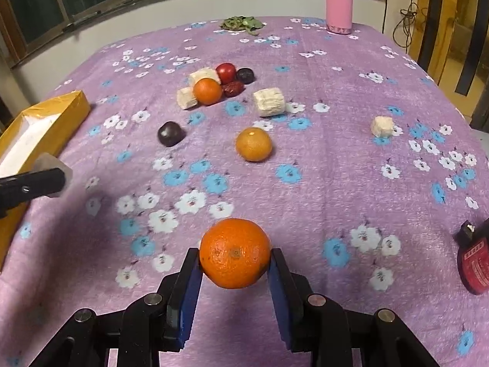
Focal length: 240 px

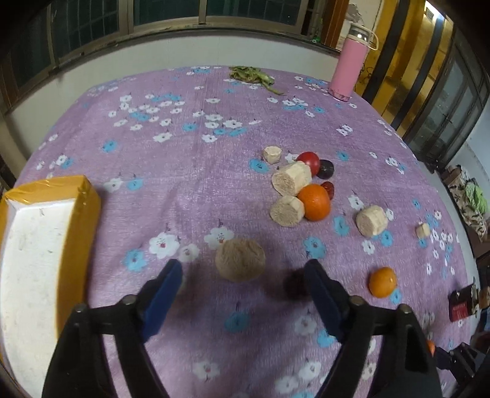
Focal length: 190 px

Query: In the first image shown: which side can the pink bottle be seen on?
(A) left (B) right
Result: B
